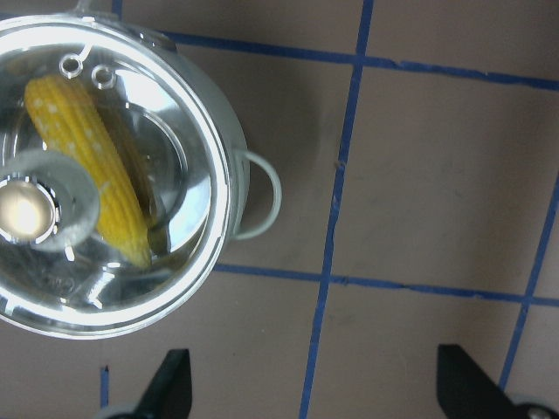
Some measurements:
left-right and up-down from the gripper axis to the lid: left by 0.154 meters, up by 0.054 meters
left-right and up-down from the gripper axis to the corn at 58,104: left by 0.189 meters, up by 0.127 meters
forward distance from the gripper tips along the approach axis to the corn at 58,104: 0.171 meters
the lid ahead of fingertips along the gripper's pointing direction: 0.190 meters
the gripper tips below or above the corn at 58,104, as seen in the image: below
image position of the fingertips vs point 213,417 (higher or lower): higher
